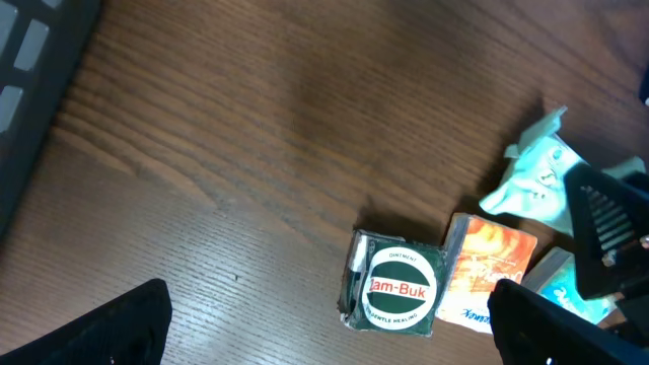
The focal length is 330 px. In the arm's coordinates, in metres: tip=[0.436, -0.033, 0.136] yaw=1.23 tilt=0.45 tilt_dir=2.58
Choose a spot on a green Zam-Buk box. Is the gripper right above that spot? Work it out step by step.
Green Zam-Buk box: pixel (399, 287)
Spot straight below the gripper: (303, 225)
Error right in the image ≈ 0.060 m
Error up in the image ≈ -0.036 m
Image right, in the arm's axes = (cos(yaw), sin(yaw)) = (cos(1.23), sin(1.23)) = (0.334, 0.942)
Image up, in the arm's axes = (-sin(yaw), cos(yaw)) = (-0.942, 0.334)
Move = error right · image right + error up · image up = 0.060 · (0.334, 0.942) + (-0.036) · (-0.942, 0.334) = (0.054, 0.044) m
New position = tip + move = (0.436, -0.033) + (0.054, 0.044) = (0.490, 0.011) m
Length of the move = √(0.054² + 0.044²) = 0.070 m
Lined up (within 0.02 m)? 0.070 ≥ 0.02, so no
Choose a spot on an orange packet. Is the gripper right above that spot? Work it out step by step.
Orange packet: pixel (494, 266)
Spot straight below the gripper: (303, 225)
Error right in the image ≈ 0.127 m
Error up in the image ≈ -0.023 m
Image right, in the arm's axes = (cos(yaw), sin(yaw)) = (cos(1.23), sin(1.23)) = (0.334, 0.942)
Image up, in the arm's axes = (-sin(yaw), cos(yaw)) = (-0.942, 0.334)
Move = error right · image right + error up · image up = 0.127 · (0.334, 0.942) + (-0.023) · (-0.942, 0.334) = (0.064, 0.112) m
New position = tip + move = (0.436, -0.033) + (0.064, 0.112) = (0.500, 0.079) m
Length of the move = √(0.064² + 0.112²) = 0.129 m
Lined up (within 0.02 m)? 0.129 ≥ 0.02, so no
